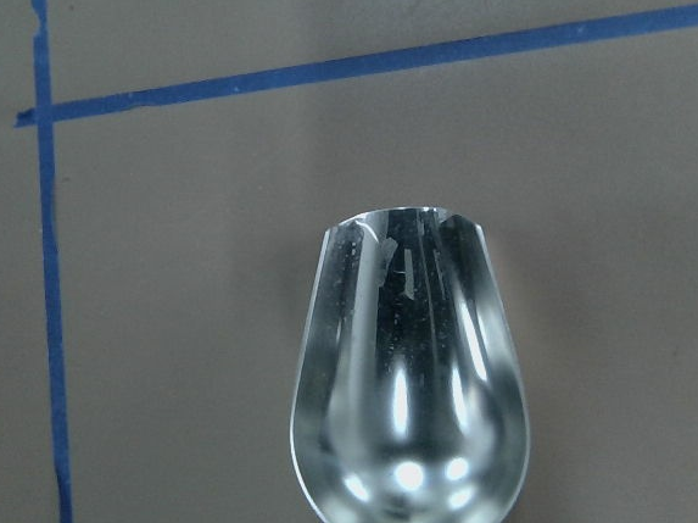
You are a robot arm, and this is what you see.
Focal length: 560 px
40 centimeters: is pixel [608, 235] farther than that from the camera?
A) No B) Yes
A)

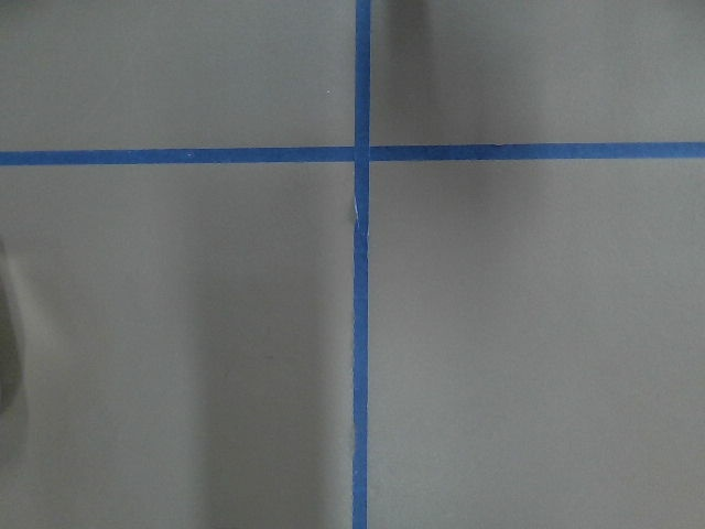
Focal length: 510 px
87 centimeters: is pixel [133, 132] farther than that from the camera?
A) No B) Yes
A)

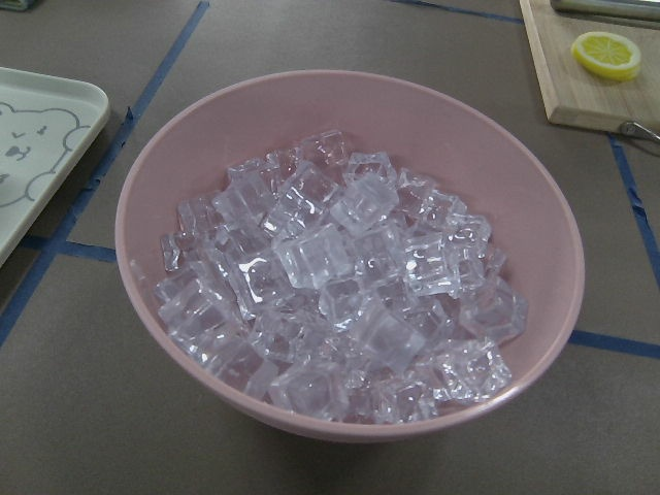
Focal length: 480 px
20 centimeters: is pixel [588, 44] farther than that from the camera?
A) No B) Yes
B)

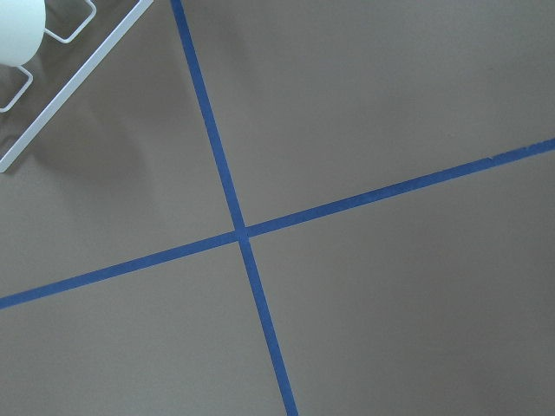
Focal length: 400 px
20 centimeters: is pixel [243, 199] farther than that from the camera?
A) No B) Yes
B)

